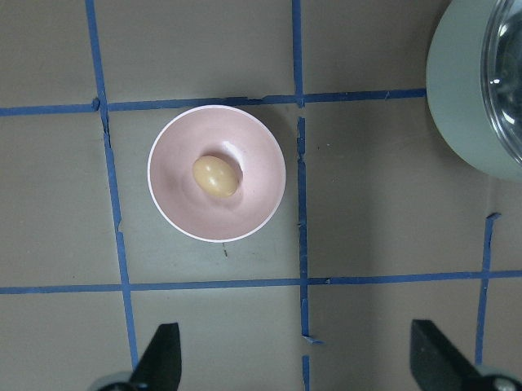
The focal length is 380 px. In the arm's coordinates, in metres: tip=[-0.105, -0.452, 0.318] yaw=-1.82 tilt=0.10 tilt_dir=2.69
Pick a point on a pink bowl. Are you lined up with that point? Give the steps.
Pink bowl: pixel (223, 132)
Spot straight below the gripper: (279, 201)
Offset right in the picture ≈ -0.065 m
Offset up in the picture ≈ 0.072 m
Picture right, in the arm's axes = (cos(yaw), sin(yaw)) = (cos(-1.82), sin(-1.82)) = (-0.247, -0.969)
Picture up, in the arm's axes = (-sin(yaw), cos(yaw)) = (0.969, -0.247)
Move = offset right × picture right + offset up × picture up = -0.065 × (-0.247, -0.969) + 0.072 × (0.969, -0.247) = (0.086, 0.045) m
Target = tip + move = (-0.105, -0.452) + (0.086, 0.045) = (-0.019, -0.407) m
Length of the move = √(0.086² + 0.045²) = 0.097 m
Lined up (within 0.02 m)? 0.097 ≥ 0.02, so no
